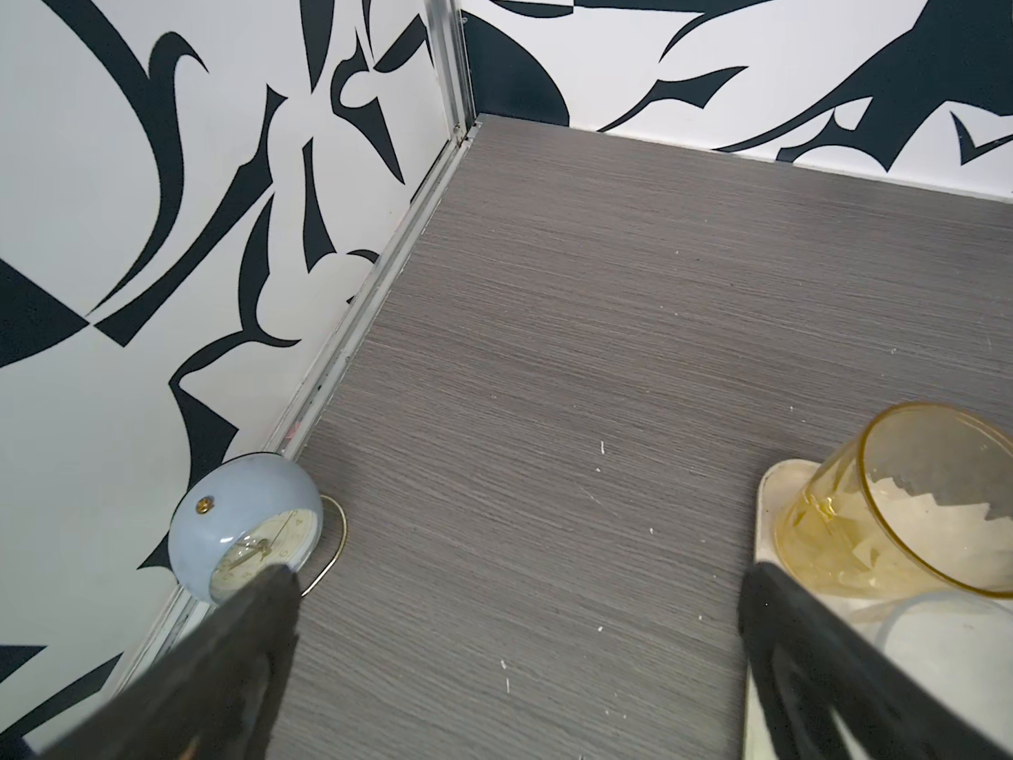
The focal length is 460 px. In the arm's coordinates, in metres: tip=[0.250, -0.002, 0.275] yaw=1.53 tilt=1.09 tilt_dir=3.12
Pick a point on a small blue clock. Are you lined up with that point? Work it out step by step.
Small blue clock: at (245, 534)
Where the gripper would land if lowered straight down: (526, 655)
Offset right in the image ~ -0.164 m
Offset up in the image ~ 0.055 m
Image right, in the arm's axes = (cos(yaw), sin(yaw)) = (cos(1.53), sin(1.53)) = (0.041, 0.999)
Image up, in the arm's axes = (-sin(yaw), cos(yaw)) = (-0.999, 0.041)
Move = offset right * image right + offset up * image up = -0.164 * (0.041, 0.999) + 0.055 * (-0.999, 0.041) = (-0.062, -0.162) m
Target = tip + move = (0.250, -0.002) + (-0.062, -0.162) = (0.188, -0.164) m
Distance to move = sqrt((-0.062)**2 + (-0.162)**2) = 0.173 m
Lined up (within 0.02 m)? 0.173 >= 0.02, so no
